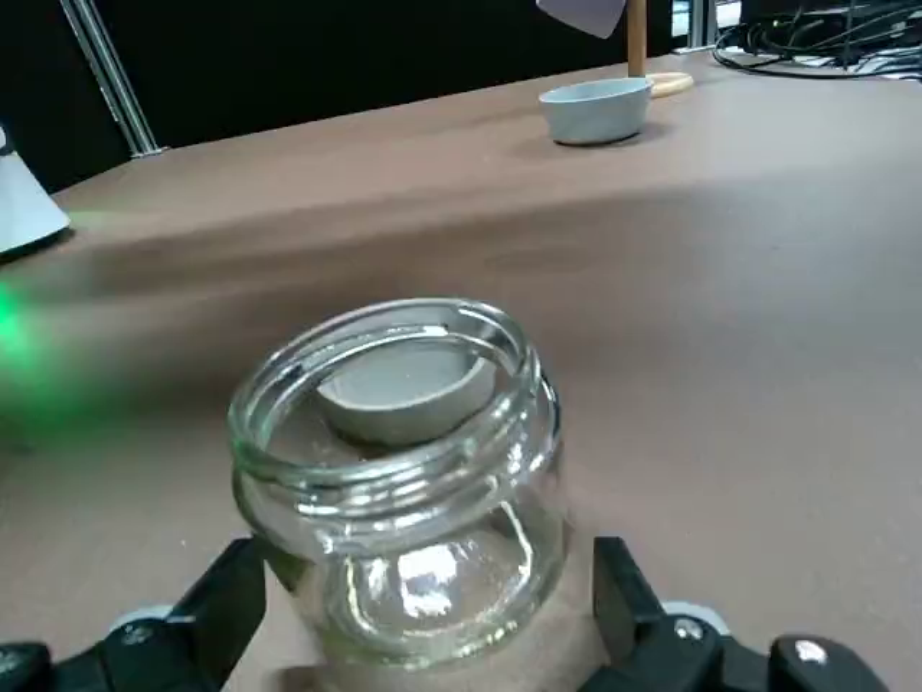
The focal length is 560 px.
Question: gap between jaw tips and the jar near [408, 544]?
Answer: About 3.4 centimetres

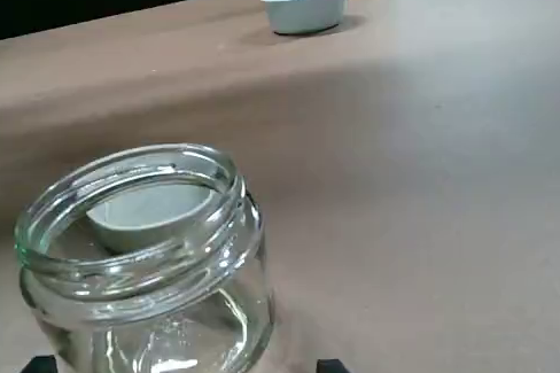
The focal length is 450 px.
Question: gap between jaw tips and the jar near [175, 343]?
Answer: About 1.1 centimetres

